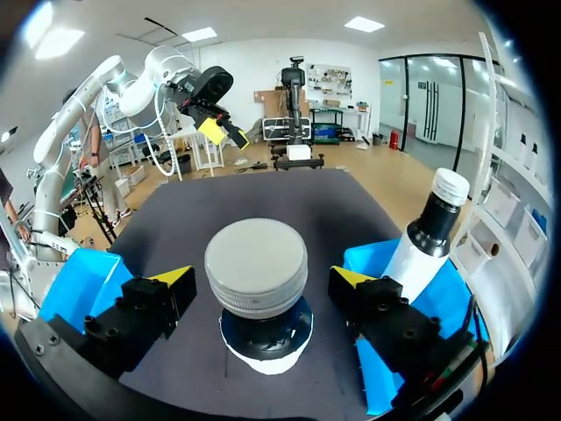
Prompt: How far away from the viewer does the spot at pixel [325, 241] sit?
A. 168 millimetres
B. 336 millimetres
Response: B

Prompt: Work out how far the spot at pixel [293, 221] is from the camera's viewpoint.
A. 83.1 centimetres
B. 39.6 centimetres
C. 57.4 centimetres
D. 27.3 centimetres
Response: B

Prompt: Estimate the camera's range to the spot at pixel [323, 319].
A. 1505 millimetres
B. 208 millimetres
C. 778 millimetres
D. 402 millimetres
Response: B

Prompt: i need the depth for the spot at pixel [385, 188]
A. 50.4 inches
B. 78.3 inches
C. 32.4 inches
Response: B

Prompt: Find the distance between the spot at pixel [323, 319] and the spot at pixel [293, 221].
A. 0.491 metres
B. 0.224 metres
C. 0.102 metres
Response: B

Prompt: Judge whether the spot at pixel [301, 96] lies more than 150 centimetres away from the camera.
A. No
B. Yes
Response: B

